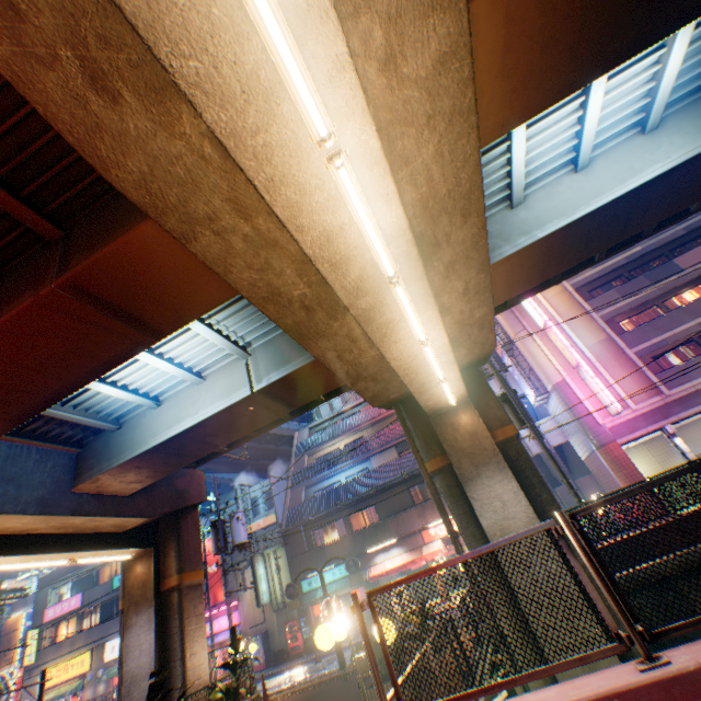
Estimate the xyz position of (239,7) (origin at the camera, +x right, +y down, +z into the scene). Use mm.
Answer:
(-888, -2742, 2799)

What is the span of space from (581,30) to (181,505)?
18.3 meters

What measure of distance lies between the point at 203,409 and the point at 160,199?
25.0 feet

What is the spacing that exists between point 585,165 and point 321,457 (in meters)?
29.5

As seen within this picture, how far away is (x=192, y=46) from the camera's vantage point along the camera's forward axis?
9.50ft

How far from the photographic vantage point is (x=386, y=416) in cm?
3145

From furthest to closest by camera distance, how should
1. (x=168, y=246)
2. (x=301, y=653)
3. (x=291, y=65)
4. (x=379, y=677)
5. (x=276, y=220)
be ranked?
(x=301, y=653), (x=168, y=246), (x=276, y=220), (x=379, y=677), (x=291, y=65)

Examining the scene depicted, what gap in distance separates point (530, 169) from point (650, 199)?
3.18 metres

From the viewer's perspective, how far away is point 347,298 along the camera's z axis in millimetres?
6008

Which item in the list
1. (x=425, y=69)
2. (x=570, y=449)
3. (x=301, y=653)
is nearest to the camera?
(x=425, y=69)

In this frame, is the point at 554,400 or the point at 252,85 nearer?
the point at 252,85

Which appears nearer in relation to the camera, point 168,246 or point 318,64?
point 318,64

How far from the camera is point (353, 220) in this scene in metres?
4.77

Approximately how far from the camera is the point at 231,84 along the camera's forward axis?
318cm

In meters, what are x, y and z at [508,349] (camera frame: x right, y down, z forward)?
(12.76, -0.04, 28.27)

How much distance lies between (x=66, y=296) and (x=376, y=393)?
7879 mm

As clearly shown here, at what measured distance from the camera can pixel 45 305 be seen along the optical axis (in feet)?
19.4

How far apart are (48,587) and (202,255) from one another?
45.2 meters

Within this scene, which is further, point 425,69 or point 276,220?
point 276,220

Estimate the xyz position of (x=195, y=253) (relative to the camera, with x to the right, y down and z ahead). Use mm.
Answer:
(-2259, -1413, 5109)

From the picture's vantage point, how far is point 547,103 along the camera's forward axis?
19.4 ft

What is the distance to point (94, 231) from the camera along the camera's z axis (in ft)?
19.6

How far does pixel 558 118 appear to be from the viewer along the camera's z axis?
8070 millimetres
